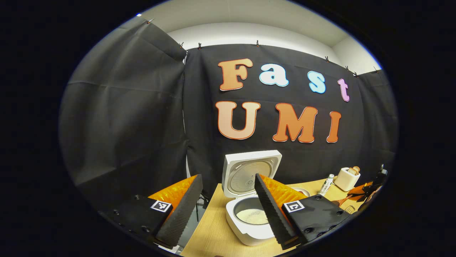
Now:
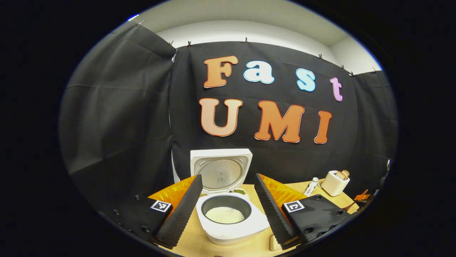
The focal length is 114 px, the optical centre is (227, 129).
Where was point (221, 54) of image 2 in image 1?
[234, 57]
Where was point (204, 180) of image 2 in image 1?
[235, 184]
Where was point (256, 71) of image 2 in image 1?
[271, 74]
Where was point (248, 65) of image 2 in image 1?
[262, 68]
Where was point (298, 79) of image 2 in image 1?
[309, 81]
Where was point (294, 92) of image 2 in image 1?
[307, 94]
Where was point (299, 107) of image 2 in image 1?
[312, 109]
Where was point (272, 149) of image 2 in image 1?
[289, 149]
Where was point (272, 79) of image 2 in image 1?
[286, 82]
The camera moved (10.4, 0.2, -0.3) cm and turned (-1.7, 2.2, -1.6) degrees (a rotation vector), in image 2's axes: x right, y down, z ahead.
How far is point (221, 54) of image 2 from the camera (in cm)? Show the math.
Same point in image 1: (234, 57)
Lens distortion: too large to triangulate
Depth by eye ≈ 76.5 cm
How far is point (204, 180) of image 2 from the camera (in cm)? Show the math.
Same point in image 1: (235, 184)
Lens distortion: too large to triangulate
Depth by eye ≈ 40.4 cm
